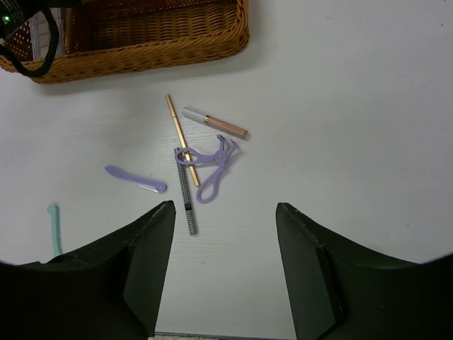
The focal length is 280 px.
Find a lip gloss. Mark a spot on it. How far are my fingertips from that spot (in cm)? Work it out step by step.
Where the fingertips would meet: pixel (224, 207), depth: about 14.9 cm
Lip gloss: pixel (192, 113), depth: about 41.5 cm
Ahead = object depth - fingertip depth = 41.5 - 14.9 = 26.6 cm
Right of the fingertips: about -4.6 cm
Down from the fingertips: about -10.3 cm
Distance = sqrt(ahead^2 + right^2 + down^2) = sqrt(26.6^2 + (-4.6)^2 + (-10.3)^2) = 28.9 cm
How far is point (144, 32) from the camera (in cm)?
45.9
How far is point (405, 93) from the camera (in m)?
0.383
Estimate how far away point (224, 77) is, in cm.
42.8
